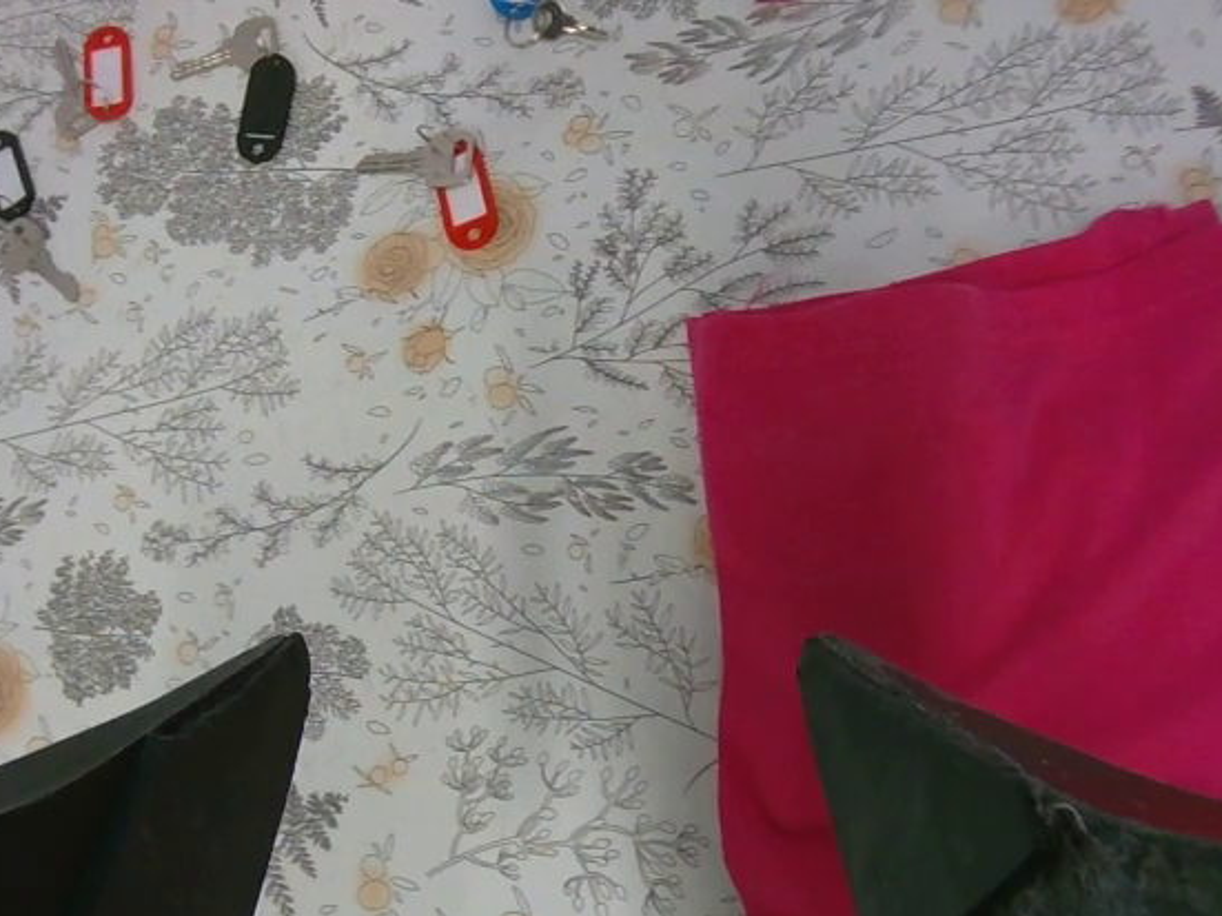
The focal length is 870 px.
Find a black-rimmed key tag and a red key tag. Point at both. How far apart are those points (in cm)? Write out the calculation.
Black-rimmed key tag: at (273, 76), depth ≈ 37.4 cm
Red key tag: at (105, 49), depth ≈ 39.7 cm
Difference across the image ≈ 9.0 cm
Depth difference = 39.7 − 37.4 = 2.3 cm
Distance = √(difference across the image² + depth difference²) = √(9.0² + 2.3²) = 9.3 cm
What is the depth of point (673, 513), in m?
0.32
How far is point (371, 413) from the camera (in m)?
0.35
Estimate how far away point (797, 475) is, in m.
0.29
